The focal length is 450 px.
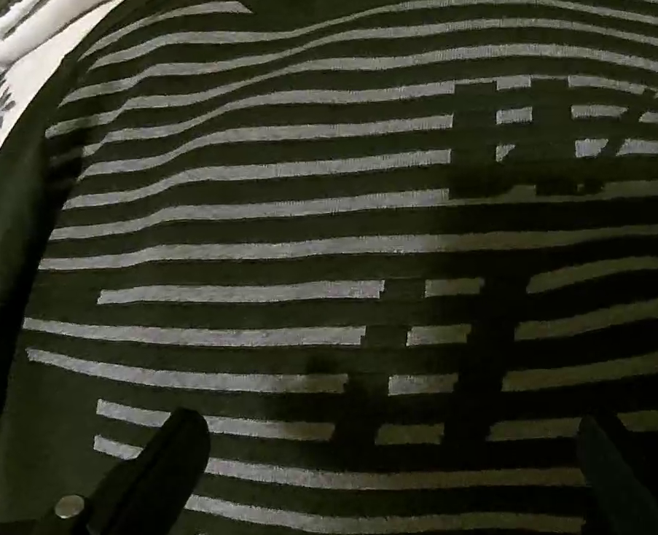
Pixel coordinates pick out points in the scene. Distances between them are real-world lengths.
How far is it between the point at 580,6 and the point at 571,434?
0.636ft

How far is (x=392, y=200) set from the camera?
16.8cm

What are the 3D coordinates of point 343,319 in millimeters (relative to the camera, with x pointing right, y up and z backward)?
(5, -19, -164)

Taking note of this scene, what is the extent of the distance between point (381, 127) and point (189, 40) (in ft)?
0.45

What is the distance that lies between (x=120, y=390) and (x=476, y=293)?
16.8cm

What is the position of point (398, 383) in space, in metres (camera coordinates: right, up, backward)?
(0.024, -0.042, -0.153)

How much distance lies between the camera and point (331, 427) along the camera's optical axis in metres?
0.16

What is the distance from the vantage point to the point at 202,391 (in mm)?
178

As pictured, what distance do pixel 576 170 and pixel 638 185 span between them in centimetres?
2.7

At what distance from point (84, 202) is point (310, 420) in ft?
0.58

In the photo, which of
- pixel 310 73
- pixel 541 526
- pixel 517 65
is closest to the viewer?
pixel 541 526

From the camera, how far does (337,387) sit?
16.0cm

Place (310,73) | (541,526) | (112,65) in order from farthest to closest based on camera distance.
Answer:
(112,65), (310,73), (541,526)

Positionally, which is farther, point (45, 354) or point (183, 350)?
point (45, 354)

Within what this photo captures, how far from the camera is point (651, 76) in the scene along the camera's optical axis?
14.4cm

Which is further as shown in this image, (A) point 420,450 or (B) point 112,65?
(B) point 112,65

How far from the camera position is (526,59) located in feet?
0.54

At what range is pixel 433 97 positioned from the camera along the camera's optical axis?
0.17 metres

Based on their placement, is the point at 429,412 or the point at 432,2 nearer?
the point at 429,412

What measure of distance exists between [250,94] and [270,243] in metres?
0.08

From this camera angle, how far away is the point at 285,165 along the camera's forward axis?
0.18 m

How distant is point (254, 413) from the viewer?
0.17 m

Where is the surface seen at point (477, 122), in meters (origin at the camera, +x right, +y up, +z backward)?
(0.059, 0.059, -0.164)
